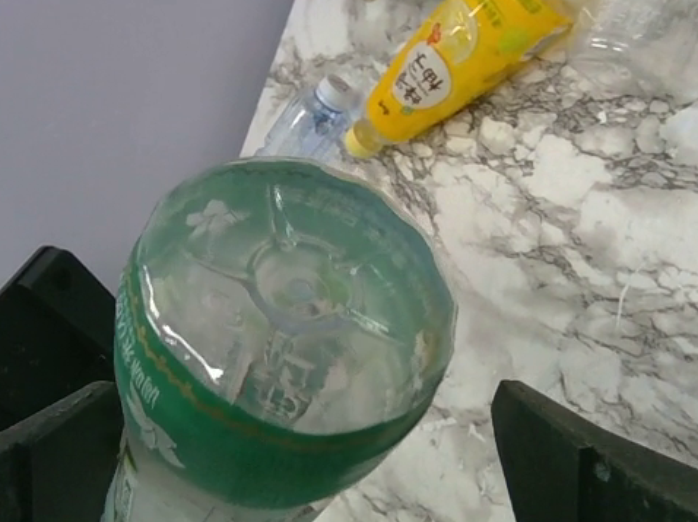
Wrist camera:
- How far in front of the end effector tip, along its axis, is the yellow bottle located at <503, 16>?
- about 317 mm
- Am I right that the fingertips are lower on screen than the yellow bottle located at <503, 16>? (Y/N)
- Y
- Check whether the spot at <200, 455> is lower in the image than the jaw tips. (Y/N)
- Y
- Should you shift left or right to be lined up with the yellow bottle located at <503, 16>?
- right
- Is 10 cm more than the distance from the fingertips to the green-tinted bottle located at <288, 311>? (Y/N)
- Y
